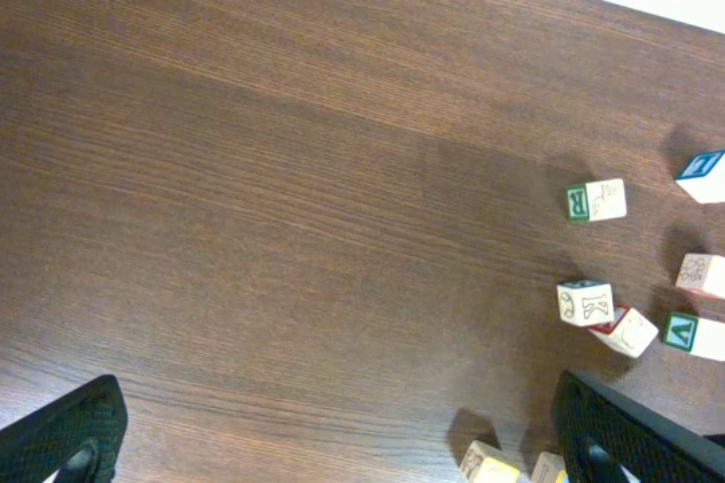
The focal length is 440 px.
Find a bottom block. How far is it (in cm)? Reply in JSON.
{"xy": [700, 336], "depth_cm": 35.0}
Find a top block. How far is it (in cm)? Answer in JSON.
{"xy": [714, 176], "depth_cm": 34.6}
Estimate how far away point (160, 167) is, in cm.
35.2
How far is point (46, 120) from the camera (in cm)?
34.6
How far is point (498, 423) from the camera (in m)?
0.37
